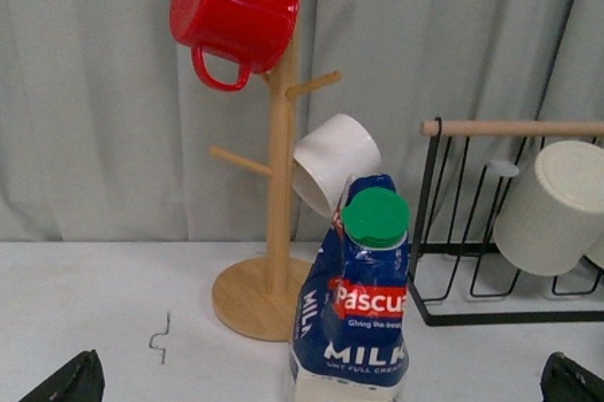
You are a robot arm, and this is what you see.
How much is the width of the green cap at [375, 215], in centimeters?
3.0 centimeters.
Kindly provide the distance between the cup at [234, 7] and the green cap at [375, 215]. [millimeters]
181 millimeters.
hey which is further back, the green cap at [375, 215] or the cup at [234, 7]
The cup.
